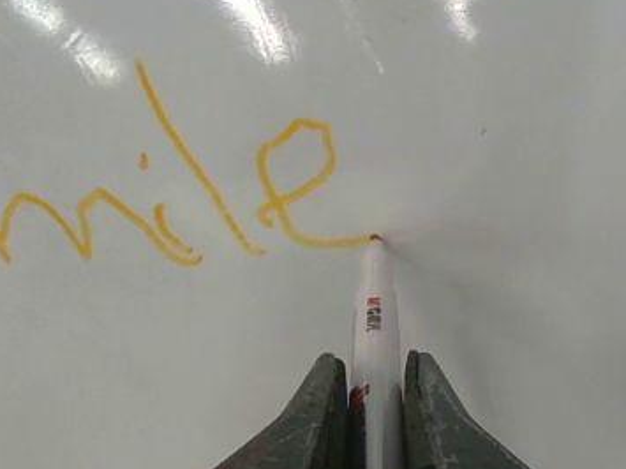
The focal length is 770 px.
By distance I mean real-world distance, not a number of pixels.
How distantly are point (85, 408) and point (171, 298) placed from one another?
0.203 feet

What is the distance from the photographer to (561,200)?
19.4 centimetres

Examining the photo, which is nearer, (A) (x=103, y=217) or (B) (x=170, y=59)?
(B) (x=170, y=59)

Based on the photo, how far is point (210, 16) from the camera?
0.21 metres

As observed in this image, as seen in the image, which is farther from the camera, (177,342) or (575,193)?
(177,342)

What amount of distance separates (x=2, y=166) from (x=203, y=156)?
67 mm

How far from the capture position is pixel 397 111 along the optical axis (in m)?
0.20

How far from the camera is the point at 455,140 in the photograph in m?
0.20

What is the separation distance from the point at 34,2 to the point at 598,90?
0.15 metres

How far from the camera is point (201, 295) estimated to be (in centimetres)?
24.0

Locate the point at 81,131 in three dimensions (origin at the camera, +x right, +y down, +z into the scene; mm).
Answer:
(-66, -30, 231)

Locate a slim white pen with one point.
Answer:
(372, 302)

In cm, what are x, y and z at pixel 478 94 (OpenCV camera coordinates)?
(4.2, -3.5, 19.1)

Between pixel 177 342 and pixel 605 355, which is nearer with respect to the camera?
pixel 605 355

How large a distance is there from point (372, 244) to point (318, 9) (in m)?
0.06

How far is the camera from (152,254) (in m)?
0.24

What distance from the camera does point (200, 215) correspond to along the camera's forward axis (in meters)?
0.23

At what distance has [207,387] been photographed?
0.833ft
